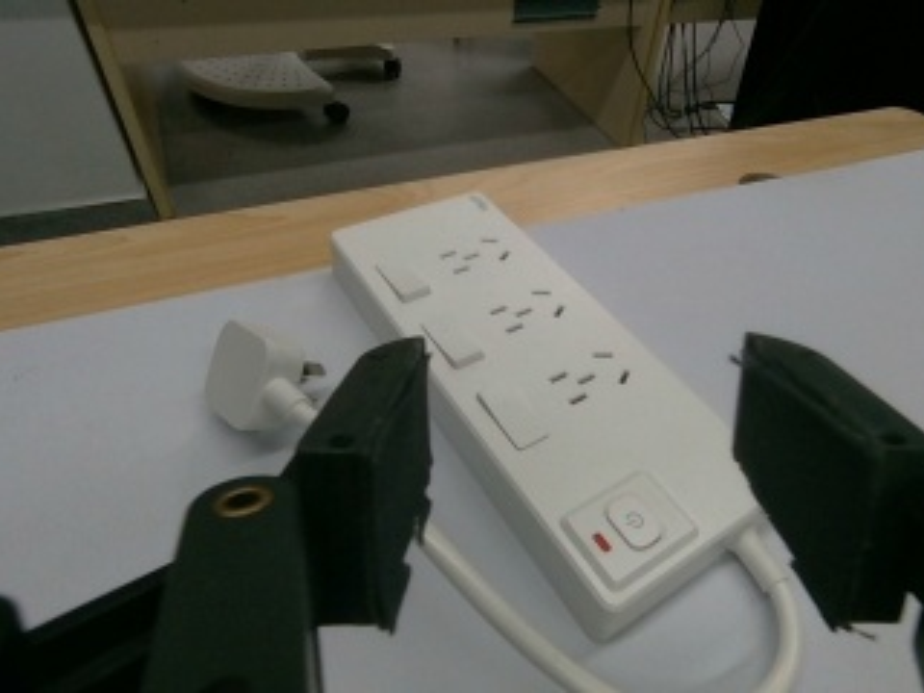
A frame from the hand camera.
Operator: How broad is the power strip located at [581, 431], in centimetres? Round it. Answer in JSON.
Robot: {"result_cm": 9}
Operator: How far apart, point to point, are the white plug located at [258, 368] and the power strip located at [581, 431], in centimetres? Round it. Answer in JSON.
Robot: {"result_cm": 12}
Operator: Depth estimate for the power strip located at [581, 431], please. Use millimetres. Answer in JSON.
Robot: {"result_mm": 231}
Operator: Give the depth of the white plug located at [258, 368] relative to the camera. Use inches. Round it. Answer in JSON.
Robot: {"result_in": 9}
